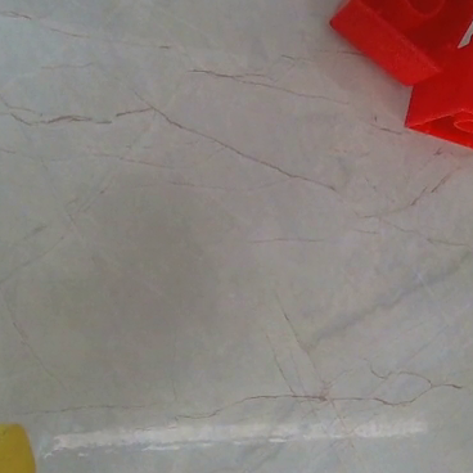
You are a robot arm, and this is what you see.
In this image, should the gripper shift left or right to narrow the gap between itself and the red lego at pixel [417, 0]?
Right.
Looking at the photo, should the gripper move up or down to decrease its distance from the red lego at pixel [417, 0]?
Up.
